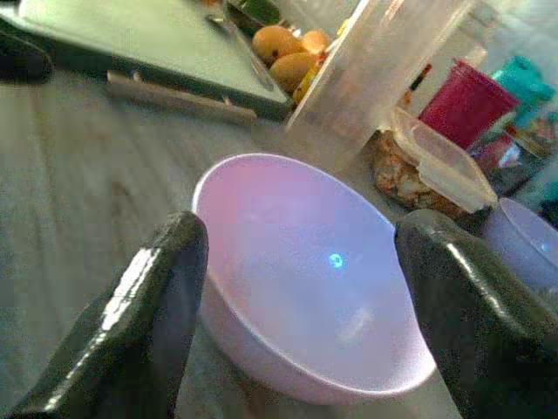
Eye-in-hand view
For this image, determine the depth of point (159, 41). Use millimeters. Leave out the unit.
353
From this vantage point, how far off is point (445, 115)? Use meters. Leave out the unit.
0.477
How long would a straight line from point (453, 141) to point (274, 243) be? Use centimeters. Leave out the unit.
37.1
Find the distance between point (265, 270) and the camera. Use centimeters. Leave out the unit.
21.8
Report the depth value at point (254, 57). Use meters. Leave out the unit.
0.465
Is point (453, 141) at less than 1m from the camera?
yes
